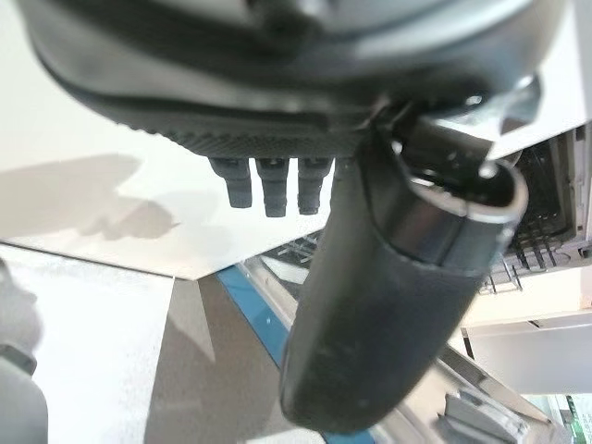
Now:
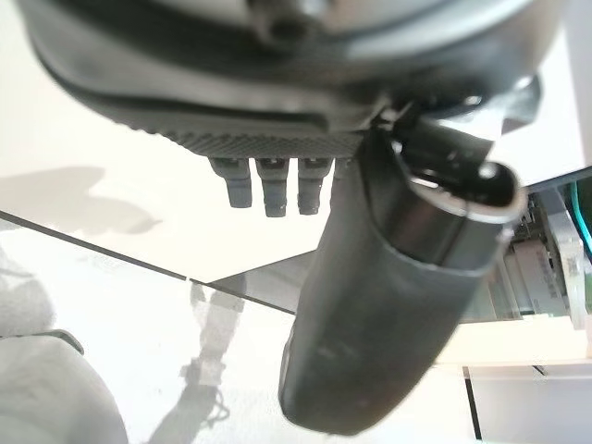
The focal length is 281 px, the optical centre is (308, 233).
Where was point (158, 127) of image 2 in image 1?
on the gripper
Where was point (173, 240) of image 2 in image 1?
[149, 240]
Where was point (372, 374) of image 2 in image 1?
on the gripper
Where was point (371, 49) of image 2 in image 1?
on the gripper
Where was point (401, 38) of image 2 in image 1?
on the gripper
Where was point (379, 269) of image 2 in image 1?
on the gripper
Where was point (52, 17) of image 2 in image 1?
on the gripper
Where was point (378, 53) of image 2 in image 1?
on the gripper
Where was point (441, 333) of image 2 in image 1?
on the gripper
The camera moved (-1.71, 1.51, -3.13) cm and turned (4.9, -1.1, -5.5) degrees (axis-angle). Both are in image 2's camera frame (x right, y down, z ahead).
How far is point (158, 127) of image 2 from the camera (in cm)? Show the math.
In image 1: it moves with the camera, so can't triangulate
Depth ~ 6.7 cm
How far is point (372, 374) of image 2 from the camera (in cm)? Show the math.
In image 1: it moves with the camera, so can't triangulate
Depth ~ 6.0 cm
